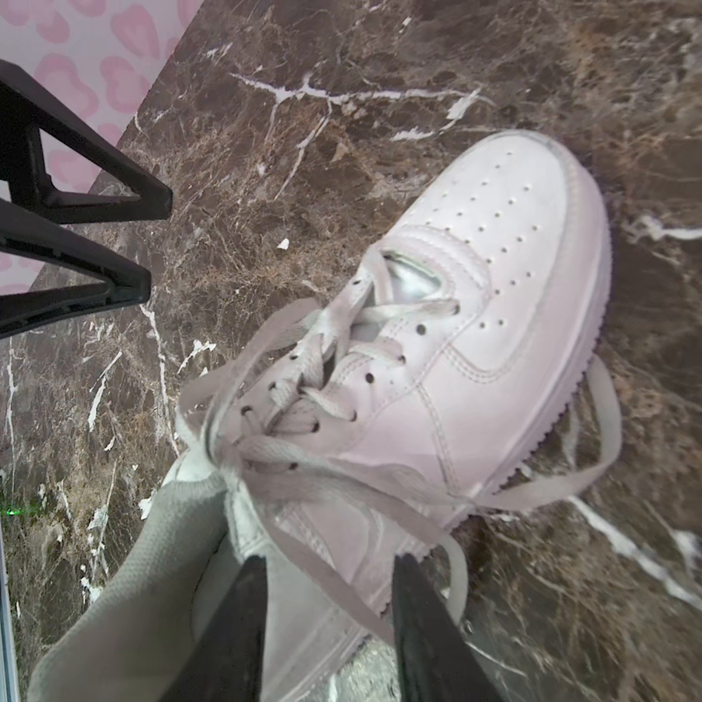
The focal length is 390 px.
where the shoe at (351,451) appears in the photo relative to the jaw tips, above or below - Above.
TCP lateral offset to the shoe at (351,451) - Right by 9 millimetres.
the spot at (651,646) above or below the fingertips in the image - Below.
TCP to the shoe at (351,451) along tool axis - 44 millimetres.
